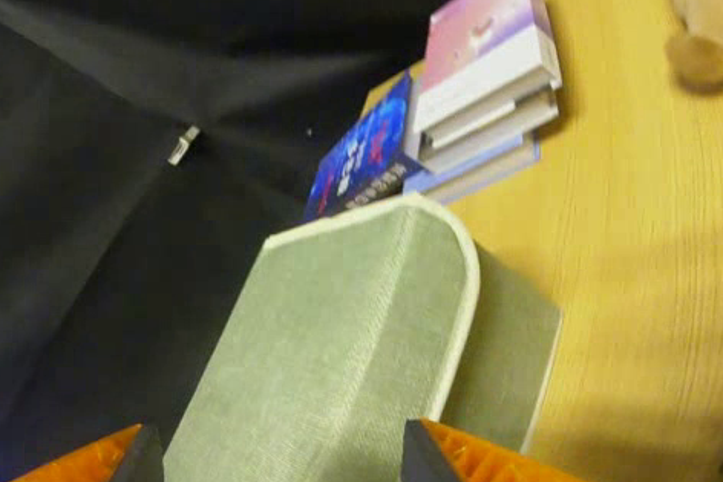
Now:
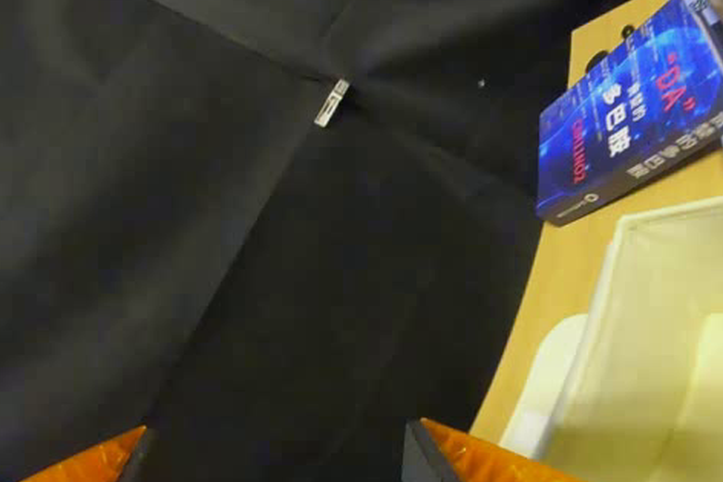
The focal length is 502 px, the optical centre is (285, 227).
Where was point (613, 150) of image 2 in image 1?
[339, 191]
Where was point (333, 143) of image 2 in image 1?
[182, 177]
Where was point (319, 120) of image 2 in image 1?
[172, 158]
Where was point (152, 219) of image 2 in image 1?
[33, 232]
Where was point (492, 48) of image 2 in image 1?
[316, 103]
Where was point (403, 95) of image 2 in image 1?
[242, 140]
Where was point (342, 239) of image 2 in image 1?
[183, 254]
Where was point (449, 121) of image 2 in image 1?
[279, 161]
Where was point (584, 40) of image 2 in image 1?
[379, 99]
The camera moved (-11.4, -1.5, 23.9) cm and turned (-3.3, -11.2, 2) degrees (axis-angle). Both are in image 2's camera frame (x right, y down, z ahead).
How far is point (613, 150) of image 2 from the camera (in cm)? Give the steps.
Same point in image 1: (339, 191)
Lens distortion: too large to triangulate
Depth ≈ 41.2 cm
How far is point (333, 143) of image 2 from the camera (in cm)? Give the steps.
Same point in image 1: (182, 177)
Lens distortion: too large to triangulate
Depth ≈ 96.2 cm
